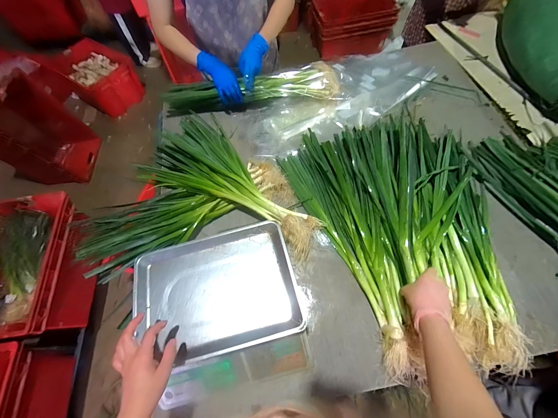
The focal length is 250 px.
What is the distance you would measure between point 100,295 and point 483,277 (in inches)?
62.38

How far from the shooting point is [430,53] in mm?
992

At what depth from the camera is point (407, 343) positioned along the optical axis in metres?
0.530

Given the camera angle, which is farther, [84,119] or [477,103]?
[84,119]

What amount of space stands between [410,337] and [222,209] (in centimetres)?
56.7

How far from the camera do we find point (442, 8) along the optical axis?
119.9 cm

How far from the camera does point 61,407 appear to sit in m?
1.006

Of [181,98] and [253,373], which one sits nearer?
[253,373]

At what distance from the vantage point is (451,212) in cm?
63.4

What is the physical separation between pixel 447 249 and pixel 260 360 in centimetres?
51.3

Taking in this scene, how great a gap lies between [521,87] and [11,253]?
2129 mm

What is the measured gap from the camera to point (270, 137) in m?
0.852

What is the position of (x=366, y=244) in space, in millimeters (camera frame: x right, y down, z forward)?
(223, 91, 628)

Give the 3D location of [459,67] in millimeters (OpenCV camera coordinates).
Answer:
(688, -540, 940)

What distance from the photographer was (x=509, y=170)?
0.696 metres

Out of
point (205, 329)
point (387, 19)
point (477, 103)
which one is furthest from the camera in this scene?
point (387, 19)

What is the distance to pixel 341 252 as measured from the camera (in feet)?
2.144

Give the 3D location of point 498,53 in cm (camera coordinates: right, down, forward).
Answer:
(83.7, -59.5, 94.2)

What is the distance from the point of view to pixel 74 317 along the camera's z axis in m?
1.118

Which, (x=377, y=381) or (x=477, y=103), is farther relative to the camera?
(x=477, y=103)

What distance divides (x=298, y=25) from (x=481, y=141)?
2.261 m

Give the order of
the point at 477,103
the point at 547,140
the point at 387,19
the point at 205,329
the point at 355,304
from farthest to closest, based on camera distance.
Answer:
the point at 387,19 > the point at 477,103 > the point at 547,140 > the point at 355,304 > the point at 205,329

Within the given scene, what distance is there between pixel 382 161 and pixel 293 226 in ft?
1.025
